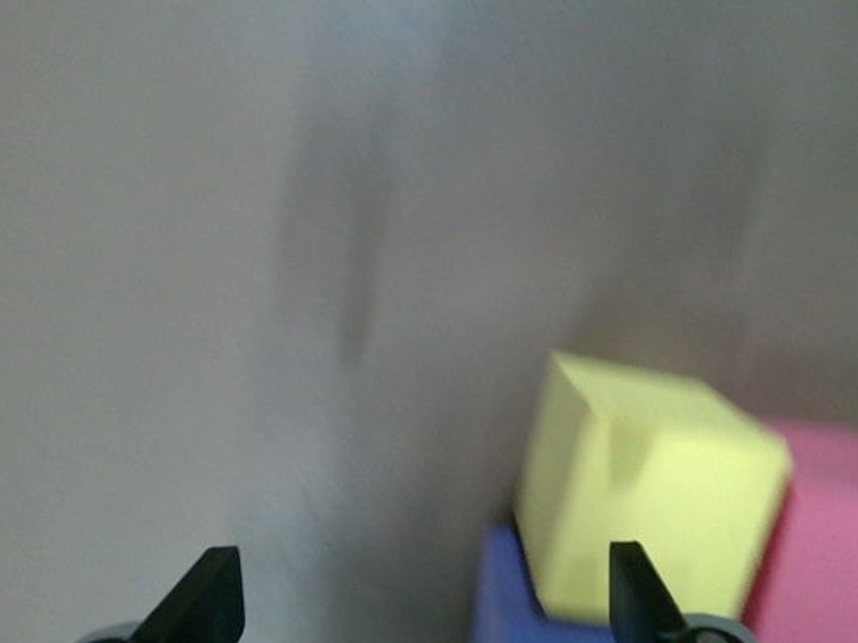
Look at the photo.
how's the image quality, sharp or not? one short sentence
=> It's soft and blurry, with fairly dim lighting.
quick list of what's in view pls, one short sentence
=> A yellow block, a pink block, part of a blue block, two black gripper fingertips and a grey surface.
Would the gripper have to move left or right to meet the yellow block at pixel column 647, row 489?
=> Right.
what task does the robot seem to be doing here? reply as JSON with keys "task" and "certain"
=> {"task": "picking up or stacking coloured blocks", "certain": false}
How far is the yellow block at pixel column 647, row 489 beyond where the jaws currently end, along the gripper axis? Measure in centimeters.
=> 0.9 cm.
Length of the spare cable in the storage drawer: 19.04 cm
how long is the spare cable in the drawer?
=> 19.04 cm
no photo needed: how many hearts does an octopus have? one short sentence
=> An octopus has three hearts.
